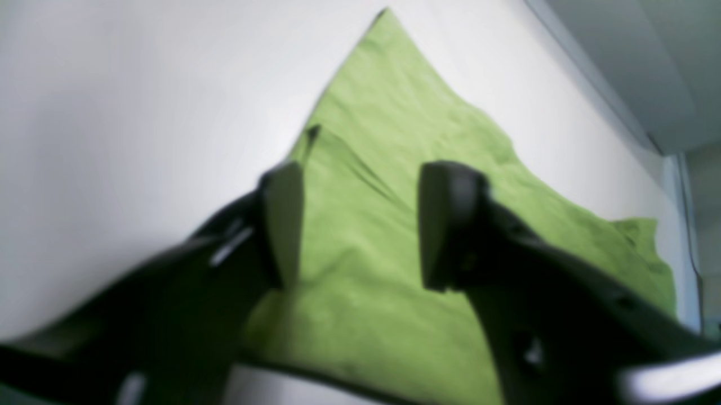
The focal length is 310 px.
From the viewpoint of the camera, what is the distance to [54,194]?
12.9 centimetres

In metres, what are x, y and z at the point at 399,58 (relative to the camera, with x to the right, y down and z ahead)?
(0.029, -0.128, 0.267)

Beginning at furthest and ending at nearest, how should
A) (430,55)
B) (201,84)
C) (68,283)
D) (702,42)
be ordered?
(702,42) → (430,55) → (201,84) → (68,283)

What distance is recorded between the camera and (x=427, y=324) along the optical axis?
0.680ft

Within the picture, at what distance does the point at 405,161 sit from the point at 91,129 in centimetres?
18.5

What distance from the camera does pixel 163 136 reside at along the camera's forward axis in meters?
0.16

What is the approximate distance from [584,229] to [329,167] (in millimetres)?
332

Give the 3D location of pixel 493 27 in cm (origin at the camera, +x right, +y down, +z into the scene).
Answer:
(16.1, -22.7, 38.7)

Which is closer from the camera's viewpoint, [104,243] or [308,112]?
[104,243]

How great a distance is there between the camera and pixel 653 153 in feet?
1.98

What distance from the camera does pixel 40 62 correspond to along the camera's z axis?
140 millimetres

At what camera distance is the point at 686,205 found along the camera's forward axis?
63.0 centimetres

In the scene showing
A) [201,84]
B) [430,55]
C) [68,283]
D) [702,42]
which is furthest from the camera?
[702,42]

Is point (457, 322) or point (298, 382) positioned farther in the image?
point (457, 322)

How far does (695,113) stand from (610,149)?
217 mm

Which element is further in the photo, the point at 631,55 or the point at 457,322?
the point at 631,55

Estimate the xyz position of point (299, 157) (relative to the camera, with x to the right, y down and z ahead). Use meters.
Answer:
(-0.042, -0.030, 0.193)

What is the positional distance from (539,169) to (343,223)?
265mm

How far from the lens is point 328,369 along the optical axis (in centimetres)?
16.5

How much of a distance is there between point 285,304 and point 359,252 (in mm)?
56

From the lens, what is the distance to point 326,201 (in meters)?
0.19

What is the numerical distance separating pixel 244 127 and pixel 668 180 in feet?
2.62

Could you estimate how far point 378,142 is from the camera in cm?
22.8
